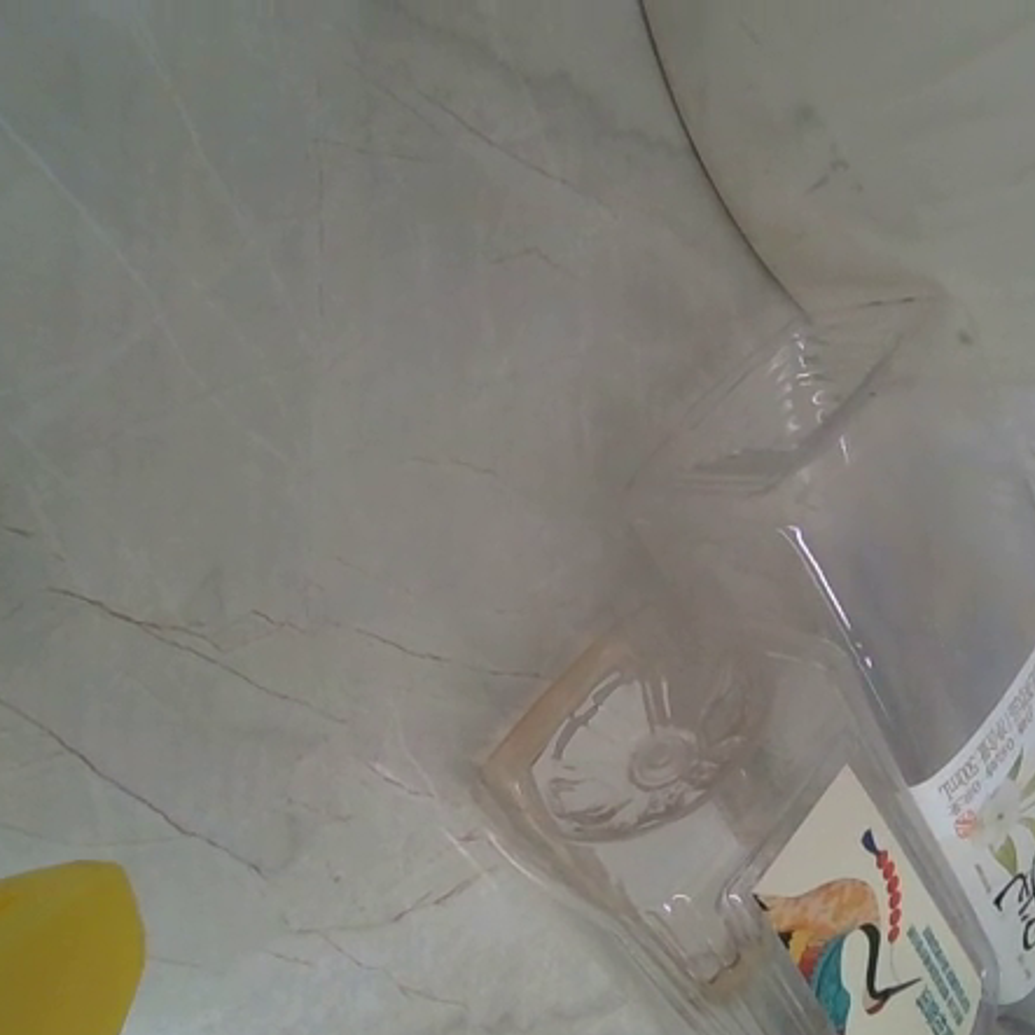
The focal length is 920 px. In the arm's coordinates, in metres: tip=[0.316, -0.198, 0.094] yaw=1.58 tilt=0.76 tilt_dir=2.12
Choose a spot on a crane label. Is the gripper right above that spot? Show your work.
Crane label: pixel (884, 935)
Spot straight below the gripper: (304, 748)
Gap right in the picture: about 0.073 m
Gap up in the picture: about -0.033 m
Picture right, in the arm's axes = (cos(yaw), sin(yaw)) = (cos(1.58), sin(1.58)) = (-0.009, 1.000)
Picture up, in the arm's axes = (-sin(yaw), cos(yaw)) = (-1.000, -0.009)
Move = gap right * picture right + gap up * picture up = 0.073 * (-0.009, 1.000) + (-0.033) * (-1.000, -0.009) = (0.032, 0.073) m
New position = tip + move = (0.316, -0.198) + (0.032, 0.073) = (0.348, -0.125) m
Length of the move = sqrt(0.032^2 + 0.073^2) = 0.080 m
Lined up (within 0.02 m)? 0.080 >= 0.02, so no
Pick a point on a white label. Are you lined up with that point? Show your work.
White label: pixel (1024, 783)
Spot straight below the gripper: (304, 748)
Gap right in the picture: about 0.132 m
Gap up in the picture: about -0.020 m
Picture right, in the arm's axes = (cos(yaw), sin(yaw)) = (cos(1.58), sin(1.58)) = (-0.009, 1.000)
Picture up, in the arm's axes = (-sin(yaw), cos(yaw)) = (-1.000, -0.009)
Move = gap right * picture right + gap up * picture up = 0.132 * (-0.009, 1.000) + (-0.020) * (-1.000, -0.009) = (0.019, 0.132) m
New position = tip + move = (0.316, -0.198) + (0.019, 0.132) = (0.335, -0.066) m
Length of the move = sqrt(0.019^2 + 0.132^2) = 0.133 m
Lined up (within 0.02 m)? 0.133 >= 0.02, so no
